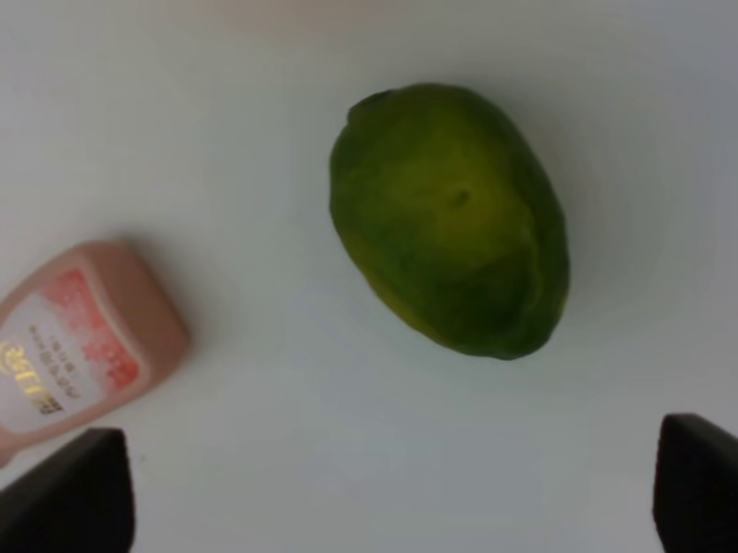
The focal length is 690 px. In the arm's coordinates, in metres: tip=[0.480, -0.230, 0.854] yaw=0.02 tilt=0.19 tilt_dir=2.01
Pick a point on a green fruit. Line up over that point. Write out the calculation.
Green fruit: at (450, 220)
Where the gripper would land: (405, 326)
Error right in the picture ≈ 0.012 m
Error up in the picture ≈ 0.032 m
Picture right, in the arm's axes = (cos(yaw), sin(yaw)) = (cos(0.02), sin(0.02)) = (1.000, 0.020)
Picture up, in the arm's axes = (-sin(yaw), cos(yaw)) = (-0.020, 1.000)
Move = error right × picture right + error up × picture up = 0.012 × (1.000, 0.020) + 0.032 × (-0.020, 1.000) = (0.011, 0.032) m
Target = tip + move = (0.480, -0.230) + (0.011, 0.032) = (0.491, -0.198) m
Length of the move = √(0.011² + 0.032²) = 0.034 m
Lined up to begin with (within 0.02 m)? 0.034 ≥ 0.02, so no
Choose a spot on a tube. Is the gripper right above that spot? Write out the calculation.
Tube: at (81, 347)
Where the gripper would land: (405, 326)
Error right in the picture ≈ -0.107 m
Error up in the picture ≈ -0.015 m
Picture right, in the arm's axes = (cos(yaw), sin(yaw)) = (cos(0.02), sin(0.02)) = (1.000, 0.020)
Picture up, in the arm's axes = (-sin(yaw), cos(yaw)) = (-0.020, 1.000)
Move = error right × picture right + error up × picture up = -0.107 × (1.000, 0.020) + (-0.015) × (-0.020, 1.000) = (-0.107, -0.017) m
Target = tip + move = (0.480, -0.230) + (-0.107, -0.017) = (0.373, -0.247) m
Length of the move = √((-0.107)² + (-0.017)²) = 0.108 m
Lined up (within 0.02 m)? 0.108 ≥ 0.02, so no
